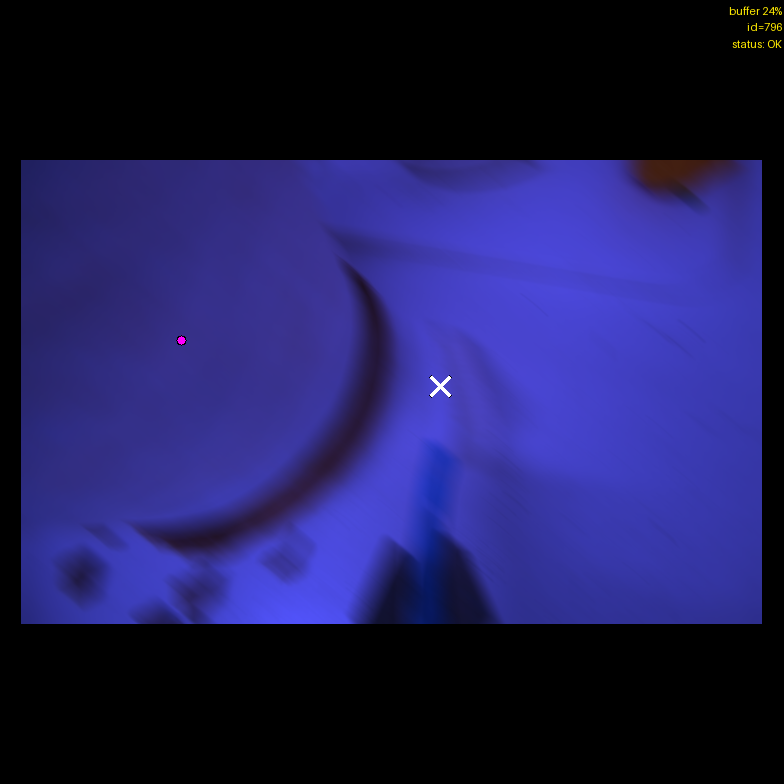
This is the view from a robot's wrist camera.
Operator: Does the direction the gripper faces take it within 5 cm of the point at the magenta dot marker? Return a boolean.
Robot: false
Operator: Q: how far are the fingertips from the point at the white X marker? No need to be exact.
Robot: 7 cm
